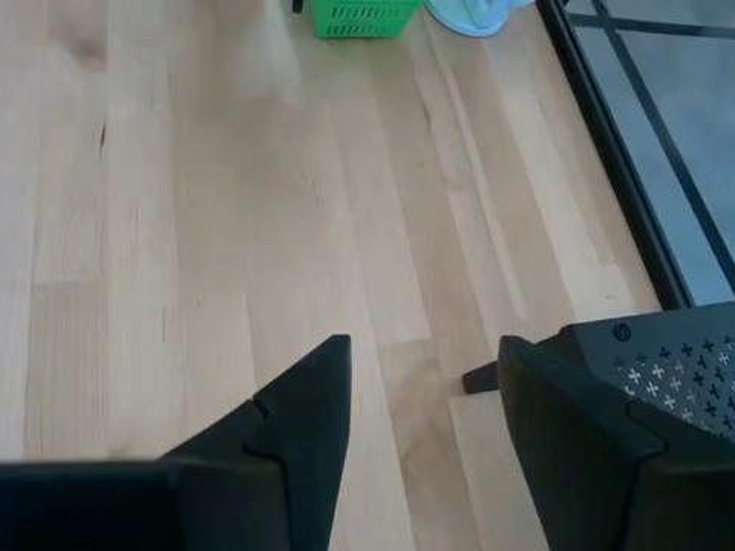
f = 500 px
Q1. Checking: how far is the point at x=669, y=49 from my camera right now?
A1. 210.0 cm

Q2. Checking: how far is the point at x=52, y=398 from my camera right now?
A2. 32.4 cm

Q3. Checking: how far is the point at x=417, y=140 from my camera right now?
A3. 47.7 cm

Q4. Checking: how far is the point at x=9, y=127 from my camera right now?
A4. 38.8 cm

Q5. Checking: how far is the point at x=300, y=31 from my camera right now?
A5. 49.7 cm

